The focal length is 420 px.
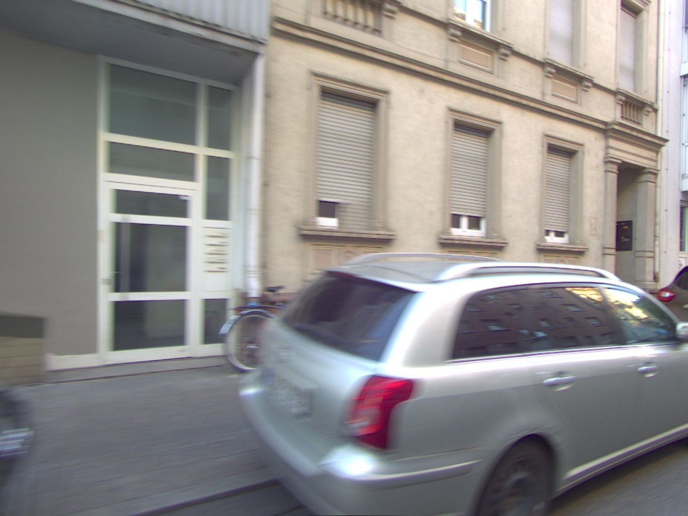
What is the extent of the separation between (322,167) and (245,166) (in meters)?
1.18

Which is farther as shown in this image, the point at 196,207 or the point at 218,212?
the point at 218,212

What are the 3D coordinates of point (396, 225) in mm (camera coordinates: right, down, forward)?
(825, -481, 6618)

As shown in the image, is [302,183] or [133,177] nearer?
[133,177]

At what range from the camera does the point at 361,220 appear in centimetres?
659

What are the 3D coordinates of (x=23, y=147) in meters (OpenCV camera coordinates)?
(-3.25, -1.08, 4.43)

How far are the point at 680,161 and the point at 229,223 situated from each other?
11795mm

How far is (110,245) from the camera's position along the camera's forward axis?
5.12 metres

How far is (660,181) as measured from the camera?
10.6 meters

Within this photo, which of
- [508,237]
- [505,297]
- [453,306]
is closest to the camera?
[453,306]

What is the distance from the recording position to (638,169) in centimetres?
1006

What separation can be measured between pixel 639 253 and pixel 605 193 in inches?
80.1

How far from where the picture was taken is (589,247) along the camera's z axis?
357 inches

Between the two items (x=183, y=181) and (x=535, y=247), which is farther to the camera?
(x=535, y=247)

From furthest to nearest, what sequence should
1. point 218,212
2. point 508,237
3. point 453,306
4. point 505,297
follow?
point 508,237
point 218,212
point 505,297
point 453,306

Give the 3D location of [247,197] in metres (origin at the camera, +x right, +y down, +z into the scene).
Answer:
(-1.23, -0.74, 5.44)

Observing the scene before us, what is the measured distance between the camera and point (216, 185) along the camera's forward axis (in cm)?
637

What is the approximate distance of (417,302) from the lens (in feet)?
6.87

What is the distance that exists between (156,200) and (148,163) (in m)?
1.60

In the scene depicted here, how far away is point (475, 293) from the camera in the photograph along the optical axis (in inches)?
88.9

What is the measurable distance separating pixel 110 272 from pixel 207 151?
1.86 metres

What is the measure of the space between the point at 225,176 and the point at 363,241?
2171mm

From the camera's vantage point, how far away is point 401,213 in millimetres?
6671
